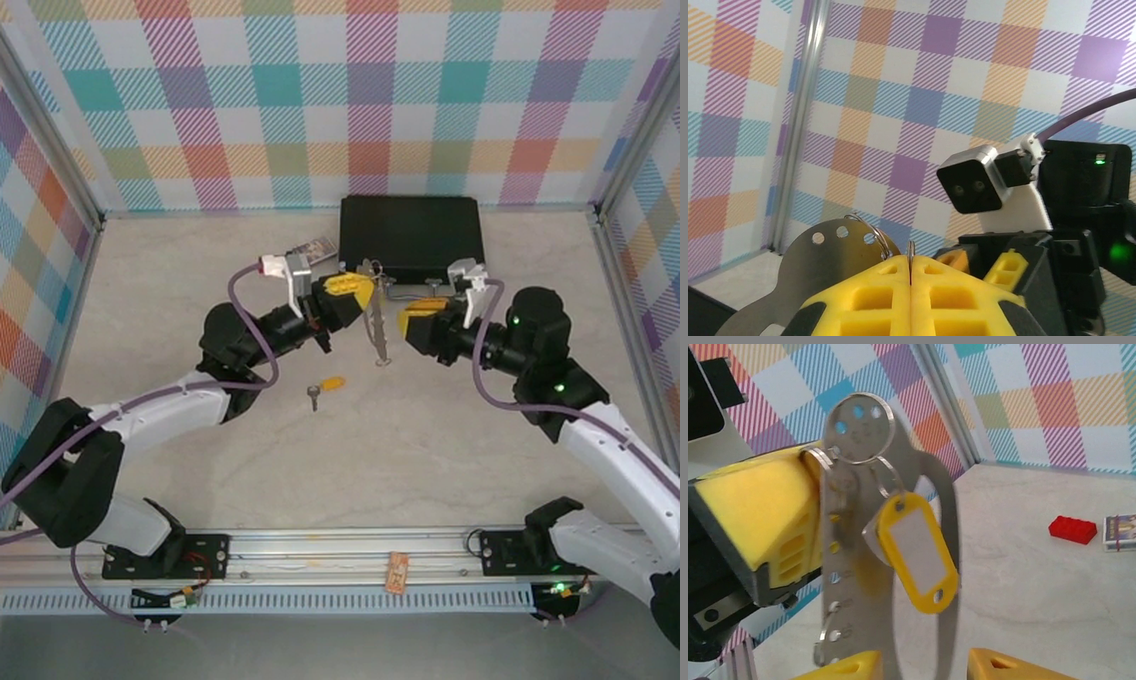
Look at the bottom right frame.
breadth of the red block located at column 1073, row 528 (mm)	37
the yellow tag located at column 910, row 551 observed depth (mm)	121
